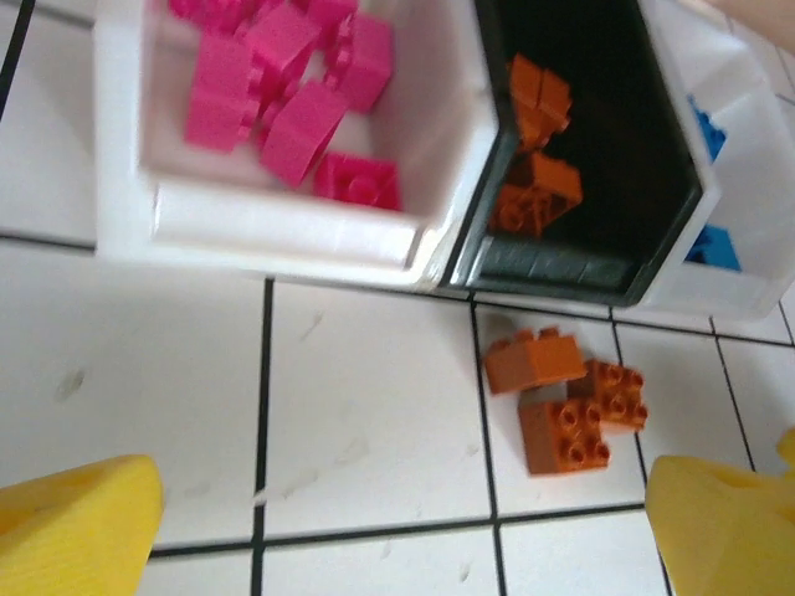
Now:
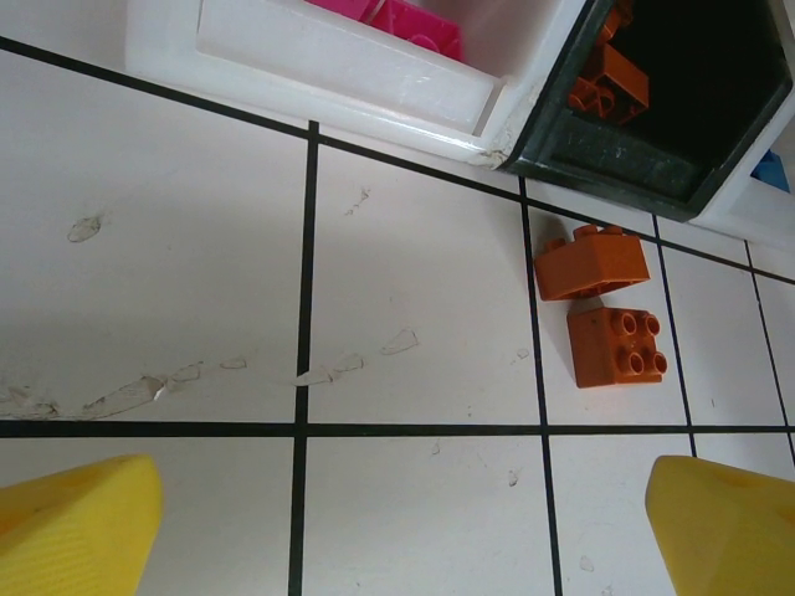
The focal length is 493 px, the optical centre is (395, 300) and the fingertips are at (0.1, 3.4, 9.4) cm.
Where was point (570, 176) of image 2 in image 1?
[505, 286]
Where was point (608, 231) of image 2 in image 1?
[543, 334]
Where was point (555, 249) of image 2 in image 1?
[499, 350]
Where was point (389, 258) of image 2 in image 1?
[341, 376]
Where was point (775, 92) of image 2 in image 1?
[690, 195]
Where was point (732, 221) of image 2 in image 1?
[677, 301]
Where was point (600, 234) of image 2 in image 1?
[534, 339]
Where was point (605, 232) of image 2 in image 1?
[540, 336]
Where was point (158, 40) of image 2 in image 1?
[123, 239]
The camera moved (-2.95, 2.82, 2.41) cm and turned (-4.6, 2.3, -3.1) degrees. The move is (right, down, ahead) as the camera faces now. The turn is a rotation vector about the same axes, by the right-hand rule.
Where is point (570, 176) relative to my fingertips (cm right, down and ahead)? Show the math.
In image 1: (505, 286)
Lens distortion: small
Corrected for the turn = (505, 286) rotated by (4.6, -2.3, 3.1) degrees = (487, 252)
Shift in x = 487 - 570 = -83 px
Pixels from centre = 487 - 395 = 92 px
Depth = (focal length * move right - pixels from centre * move ahead) / shift = (493 * (-2.95) - 92 * 2.41) / (-83) = (-1454.35 - 221.72) / (-83) = -1676.07 / (-83) = 20.2 cm
Right of the camera = (x - centre x) * depth / focal length = (570 - 395) * 20.2 / 493 = 7.2 cm
Down from the camera = (y - centre y) * depth / focal length = (176 - 300) * 20.2 / 493 = -5.1 cm
Offset = (right, down, depth) - fingertips = (7.2, -5.1, 20.2) - (0.1, 3.4, 9.4) = (7.1, -8.5, 10.8) cm
If I closed now, would that point be between the fingertips? no
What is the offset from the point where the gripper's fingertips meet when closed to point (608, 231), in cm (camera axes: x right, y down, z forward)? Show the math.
In image 1: (543, 334)
Lens distortion: small
Corrected for the turn = (543, 334) rotated by (4.6, -2.3, 3.1) degrees = (520, 302)
Shift in x = 520 - 608 = -88 px
Pixels from centre = 520 - 395 = 125 px
Depth = (focal length * move right - pixels from centre * move ahead) / shift = (493 * (-2.95) - 125 * 2.41) / (-88) = (-1454.35 - 301.25) / (-88) = -1755.6 / (-88) = 19.9 cm
Right of the camera = (x - centre x) * depth / focal length = (608 - 395) * 19.9 / 493 = 8.6 cm
Down from the camera = (y - centre y) * depth / focal length = (231 - 300) * 19.9 / 493 = -2.8 cm
Offset = (right, down, depth) - fingertips = (8.6, -2.8, 19.9) - (0.1, 3.4, 9.4) = (8.5, -6.2, 10.5) cm
If I closed now, would that point be between the fingertips? no
